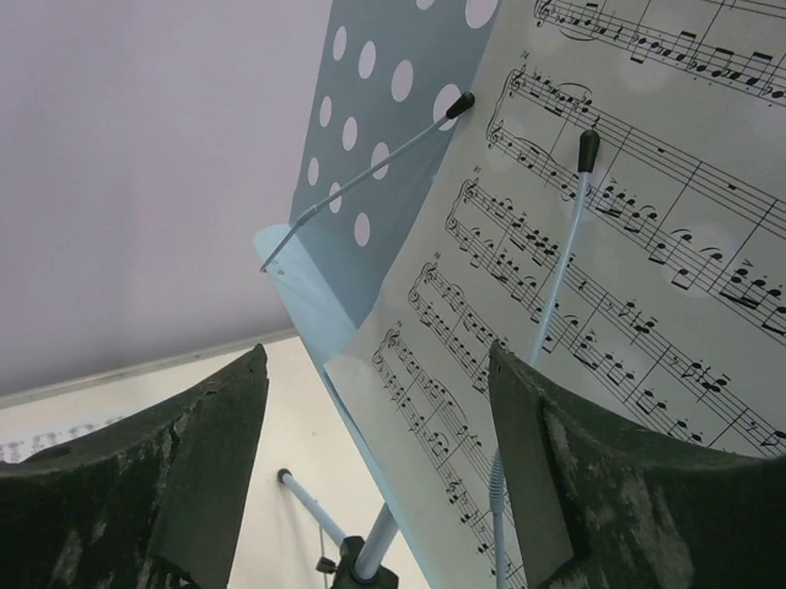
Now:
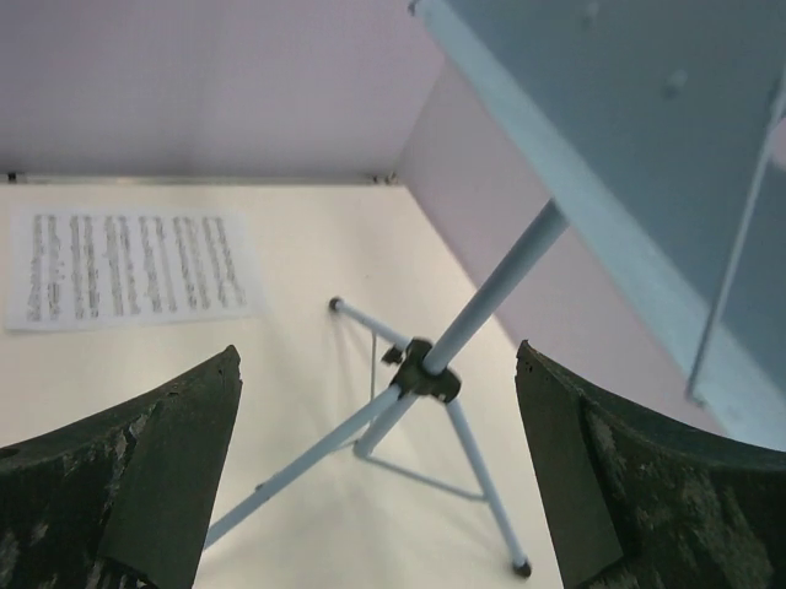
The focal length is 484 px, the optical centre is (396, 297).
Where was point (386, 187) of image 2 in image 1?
hidden
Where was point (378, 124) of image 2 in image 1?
hidden
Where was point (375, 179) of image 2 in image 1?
hidden
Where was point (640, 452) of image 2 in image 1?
on the gripper
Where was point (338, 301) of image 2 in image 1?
[285, 472]
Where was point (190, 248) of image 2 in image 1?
hidden
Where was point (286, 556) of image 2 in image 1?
out of view
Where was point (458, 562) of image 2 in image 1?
out of view
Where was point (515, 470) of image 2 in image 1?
out of view
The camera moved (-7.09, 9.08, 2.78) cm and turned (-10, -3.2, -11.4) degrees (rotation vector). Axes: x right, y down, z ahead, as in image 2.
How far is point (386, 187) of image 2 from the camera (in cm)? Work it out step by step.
In image 1: hidden, so can't triangulate
Estimated depth ≈ 98.2 cm
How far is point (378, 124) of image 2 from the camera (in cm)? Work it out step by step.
In image 1: hidden, so can't triangulate
Estimated depth ≈ 92.7 cm
